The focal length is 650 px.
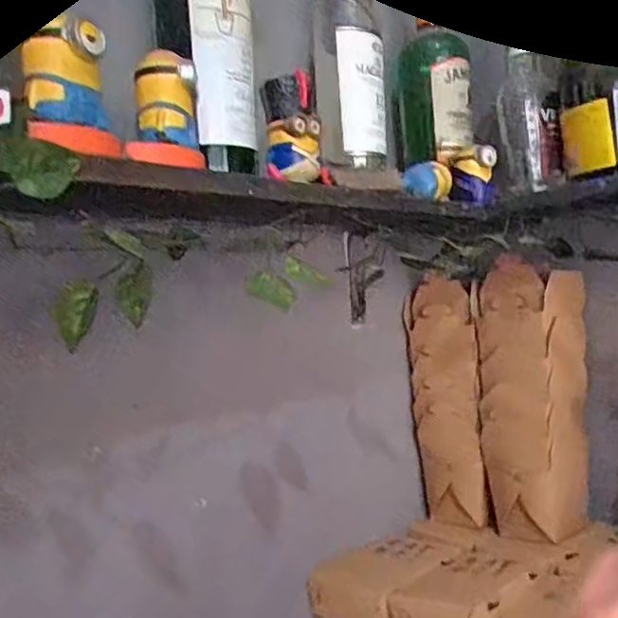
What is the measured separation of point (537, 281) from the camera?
698mm

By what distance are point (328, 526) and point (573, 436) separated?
0.957 ft

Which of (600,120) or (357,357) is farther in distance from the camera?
(357,357)

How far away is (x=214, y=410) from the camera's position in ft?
1.87

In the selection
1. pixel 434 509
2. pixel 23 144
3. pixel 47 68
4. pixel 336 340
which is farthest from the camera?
pixel 434 509

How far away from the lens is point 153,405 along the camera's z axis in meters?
0.50

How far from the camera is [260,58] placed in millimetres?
621

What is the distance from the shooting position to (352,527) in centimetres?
70.8

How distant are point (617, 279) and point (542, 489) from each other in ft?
0.81

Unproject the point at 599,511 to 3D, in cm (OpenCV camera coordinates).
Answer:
(33.7, 23.5, 74.9)

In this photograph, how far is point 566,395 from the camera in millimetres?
702

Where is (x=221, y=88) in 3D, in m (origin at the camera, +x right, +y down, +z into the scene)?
(-0.068, -0.171, 0.501)

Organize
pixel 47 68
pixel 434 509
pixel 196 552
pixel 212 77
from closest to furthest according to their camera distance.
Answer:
pixel 47 68
pixel 212 77
pixel 196 552
pixel 434 509

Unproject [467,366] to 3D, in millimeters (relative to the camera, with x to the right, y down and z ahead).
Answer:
(182, 66, 741)

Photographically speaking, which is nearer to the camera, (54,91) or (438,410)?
(54,91)

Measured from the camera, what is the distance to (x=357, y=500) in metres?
0.71

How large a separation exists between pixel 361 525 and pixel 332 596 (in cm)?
9.4

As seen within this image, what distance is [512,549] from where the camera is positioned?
679mm

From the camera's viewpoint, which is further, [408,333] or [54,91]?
[408,333]

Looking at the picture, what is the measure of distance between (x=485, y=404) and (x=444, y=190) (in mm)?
245

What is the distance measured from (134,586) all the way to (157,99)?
1.274 ft

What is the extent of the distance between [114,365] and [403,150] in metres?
0.48

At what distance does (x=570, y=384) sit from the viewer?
704mm
